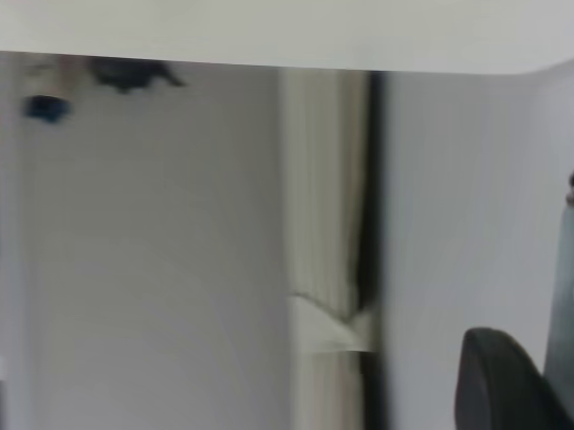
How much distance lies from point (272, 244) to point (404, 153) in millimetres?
512

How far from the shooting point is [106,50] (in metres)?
0.54

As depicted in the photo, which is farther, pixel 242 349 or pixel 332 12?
pixel 242 349

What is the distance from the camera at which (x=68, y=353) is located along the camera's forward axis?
1441mm

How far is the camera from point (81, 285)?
4.689 feet

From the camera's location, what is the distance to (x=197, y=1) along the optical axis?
0.42 metres

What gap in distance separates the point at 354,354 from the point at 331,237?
9.22 inches

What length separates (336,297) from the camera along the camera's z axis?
120.2 centimetres

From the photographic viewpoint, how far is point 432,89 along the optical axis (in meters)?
0.92

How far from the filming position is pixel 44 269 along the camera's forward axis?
1413mm

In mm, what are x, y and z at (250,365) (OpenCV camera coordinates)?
(-86, 352, 1506)

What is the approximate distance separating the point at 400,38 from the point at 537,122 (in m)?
0.23

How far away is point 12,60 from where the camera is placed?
1.34 m

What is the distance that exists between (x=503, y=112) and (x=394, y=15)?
12.89 inches

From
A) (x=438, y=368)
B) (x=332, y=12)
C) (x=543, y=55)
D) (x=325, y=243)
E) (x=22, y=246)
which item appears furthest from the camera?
(x=22, y=246)

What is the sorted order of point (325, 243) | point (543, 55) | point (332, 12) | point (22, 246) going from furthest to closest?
1. point (22, 246)
2. point (325, 243)
3. point (543, 55)
4. point (332, 12)

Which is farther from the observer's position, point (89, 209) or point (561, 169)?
point (89, 209)

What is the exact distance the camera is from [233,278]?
1476 millimetres

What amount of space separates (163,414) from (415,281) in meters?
0.76

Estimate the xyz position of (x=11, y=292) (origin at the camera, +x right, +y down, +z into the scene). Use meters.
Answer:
(-0.599, 0.168, 1.412)

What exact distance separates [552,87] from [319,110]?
0.58 m

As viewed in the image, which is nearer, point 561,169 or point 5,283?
point 561,169

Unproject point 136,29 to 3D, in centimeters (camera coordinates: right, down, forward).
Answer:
(-11.0, -13.7, 48.2)
